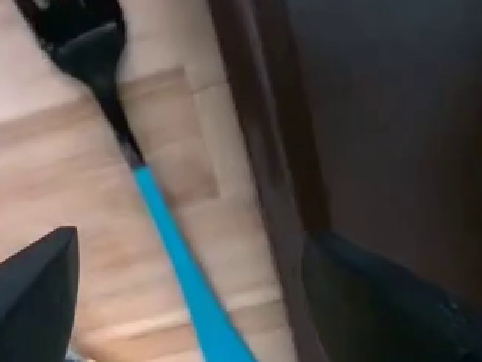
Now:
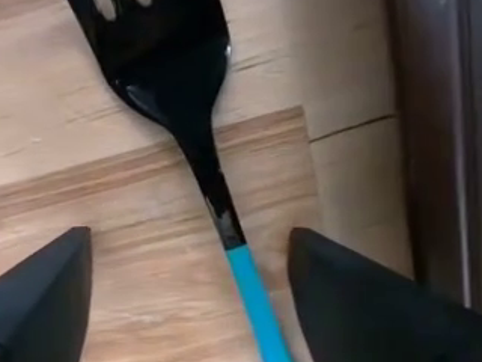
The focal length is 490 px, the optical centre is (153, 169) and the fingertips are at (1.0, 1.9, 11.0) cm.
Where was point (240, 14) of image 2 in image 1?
[132, 2]
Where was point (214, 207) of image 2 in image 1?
[124, 144]
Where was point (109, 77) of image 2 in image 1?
[46, 49]
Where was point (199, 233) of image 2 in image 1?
[118, 164]
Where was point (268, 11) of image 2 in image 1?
[152, 0]
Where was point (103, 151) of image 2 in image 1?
[45, 103]
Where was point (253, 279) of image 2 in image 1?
[159, 200]
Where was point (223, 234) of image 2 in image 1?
[132, 165]
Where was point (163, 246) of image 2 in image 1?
[93, 175]
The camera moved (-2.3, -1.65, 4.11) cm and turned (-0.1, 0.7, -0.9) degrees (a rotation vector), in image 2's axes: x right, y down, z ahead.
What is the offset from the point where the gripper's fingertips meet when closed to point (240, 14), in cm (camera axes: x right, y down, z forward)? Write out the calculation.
Same point in image 1: (132, 2)
Lens distortion: small
Without the rotation = (132, 2) rotated by (0.1, -0.7, 0.9) degrees = (129, 1)
Parallax in x = 129 − 240 = -111 px
Pixels from centre = 129 − 153 = -24 px
Depth = (focal length × move right − pixels from centre × move ahead) / parallax = (490 × (-2.3) − (-24) × 4.11) / (-111) = (-1127 − (-98.64)) / (-111) = -1028.36 / (-111) = 9.3 cm
Right of the camera = (x − centre x) × depth / focal length = (240 − 153) × 9.3 / 490 = 1.7 cm
Down from the camera = (y − centre y) × depth / focal length = (14 − 169) × 9.3 / 490 = -2.9 cm
From the fingertips = (right, down, depth) − fingertips = (1.7, -2.9, 9.3) − (1.0, 1.9, 11.0) = (0.7, -4.8, -1.7) cm
Between the fingers? no
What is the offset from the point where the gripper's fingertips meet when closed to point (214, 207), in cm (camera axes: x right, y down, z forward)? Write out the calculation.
Same point in image 1: (124, 144)
Lens distortion: small
Without the rotation = (124, 144) rotated by (0.1, -0.7, 0.9) degrees = (118, 143)
Parallax in x = 118 − 214 = -96 px
Pixels from centre = 118 − 153 = -35 px
Depth = (focal length × move right − pixels from centre × move ahead) / parallax = (490 × (-2.3) − (-35) × 4.11) / (-96) = (-1127 − (-143.85)) / (-96) = -983.15 / (-96) = 10.2 cm
Right of the camera = (x − centre x) × depth / focal length = (214 − 153) × 10.2 / 490 = 1.3 cm
Down from the camera = (y − centre y) × depth / focal length = (207 − 169) × 10.2 / 490 = 0.8 cm
From the fingertips = (right, down, depth) − fingertips = (1.3, 0.8, 10.2) − (1.0, 1.9, 11.0) = (0.3, -1.1, -0.8) cm
Between the fingers? maybe
